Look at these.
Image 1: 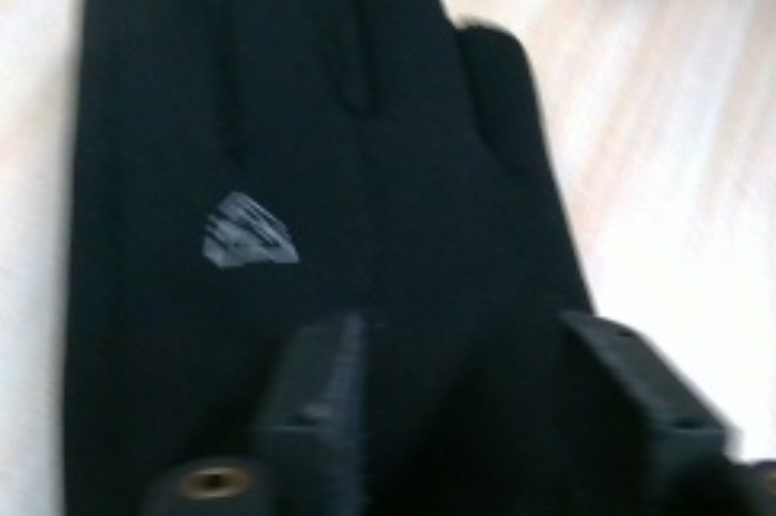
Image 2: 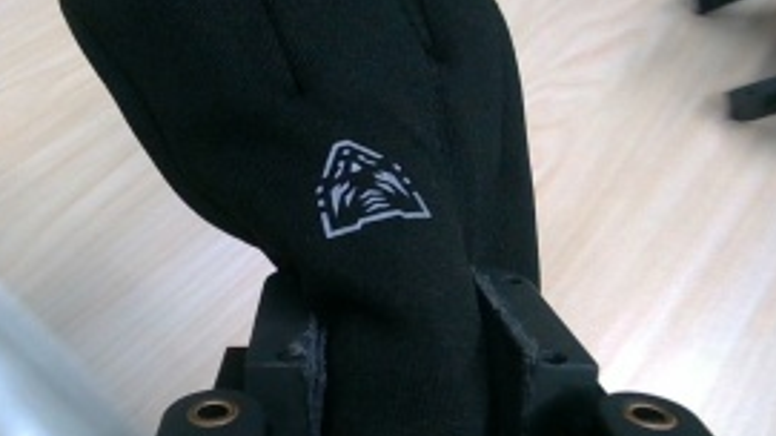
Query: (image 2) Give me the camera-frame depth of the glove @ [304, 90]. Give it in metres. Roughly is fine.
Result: 0.09
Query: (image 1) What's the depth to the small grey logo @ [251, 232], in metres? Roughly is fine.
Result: 0.14
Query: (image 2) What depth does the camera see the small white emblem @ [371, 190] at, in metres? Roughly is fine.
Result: 0.09
